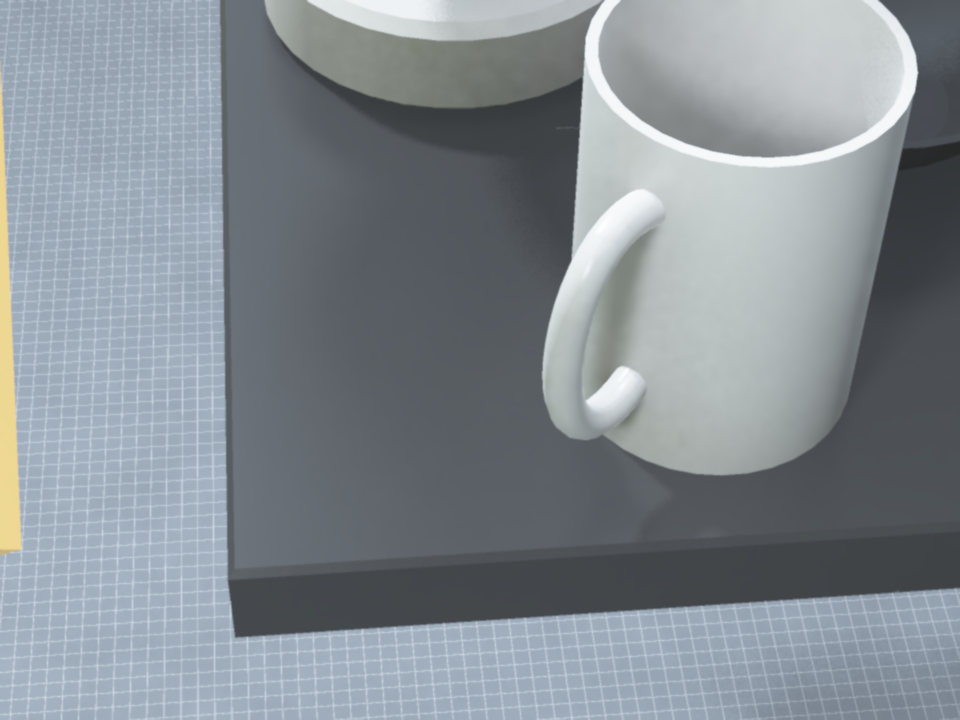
Prompt: Camera-to-point <908, 171> range? Report lengths in metres. Round it. Leave out the unit.
Response: 0.65

Prompt: So how far is point <763, 109> from the mug at <726, 236>? Report lengths in metres. Round it. Leave out the unit.
Response: 0.08

Prompt: Checking: how far is the mug at <726, 236> from my camera right now? Report lengths in metres. Round it. Leave out the unit.
Response: 0.50

